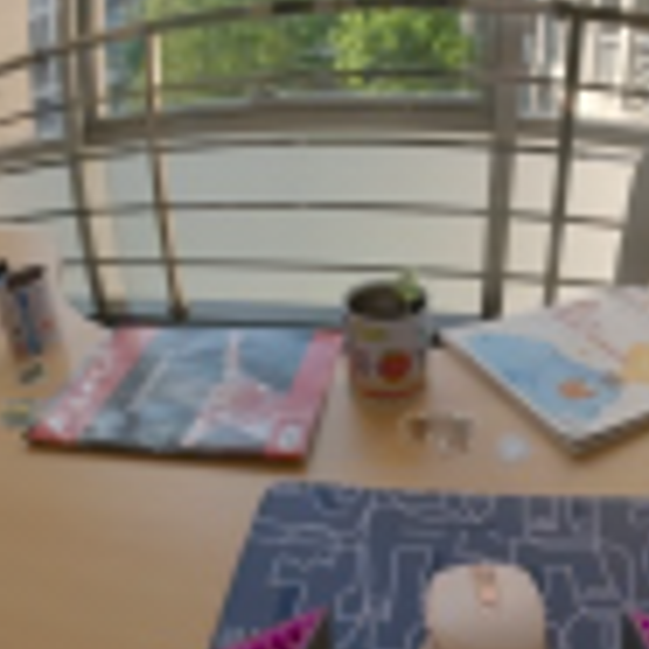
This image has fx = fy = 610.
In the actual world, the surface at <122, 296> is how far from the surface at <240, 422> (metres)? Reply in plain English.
Approximately 2.04 meters.
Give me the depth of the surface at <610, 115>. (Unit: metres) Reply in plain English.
1.64 meters, roughly.
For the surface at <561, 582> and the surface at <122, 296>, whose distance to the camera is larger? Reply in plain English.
The surface at <122, 296>, it's more distant.
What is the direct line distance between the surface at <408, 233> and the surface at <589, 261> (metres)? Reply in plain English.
Around 0.58 meters, point to point.
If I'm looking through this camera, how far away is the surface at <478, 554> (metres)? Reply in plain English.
I'd say 0.36 meters.
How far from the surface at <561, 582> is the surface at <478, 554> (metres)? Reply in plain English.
I'd say 0.06 meters.
